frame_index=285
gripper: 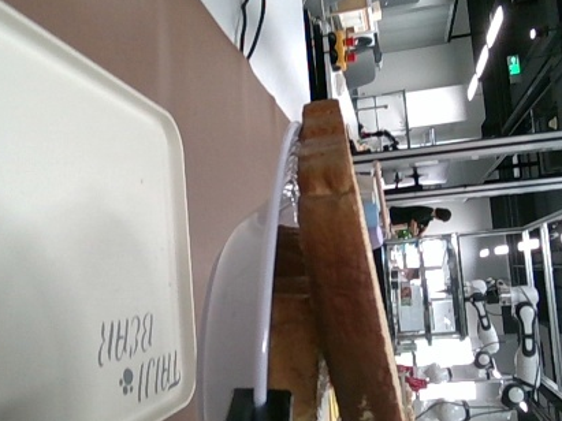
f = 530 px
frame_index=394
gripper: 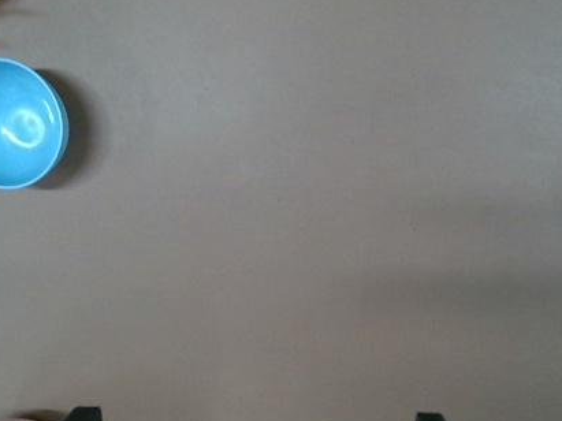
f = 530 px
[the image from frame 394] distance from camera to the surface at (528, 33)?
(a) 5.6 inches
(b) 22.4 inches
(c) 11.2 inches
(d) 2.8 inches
(b) 22.4 inches
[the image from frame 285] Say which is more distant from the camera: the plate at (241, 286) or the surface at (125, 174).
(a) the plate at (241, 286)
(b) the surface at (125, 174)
(b) the surface at (125, 174)
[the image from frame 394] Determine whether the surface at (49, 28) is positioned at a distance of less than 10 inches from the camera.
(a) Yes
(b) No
(b) No
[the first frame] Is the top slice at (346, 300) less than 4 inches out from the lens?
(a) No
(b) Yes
(a) No
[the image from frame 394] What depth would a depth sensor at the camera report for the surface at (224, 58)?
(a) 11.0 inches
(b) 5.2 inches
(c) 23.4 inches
(c) 23.4 inches
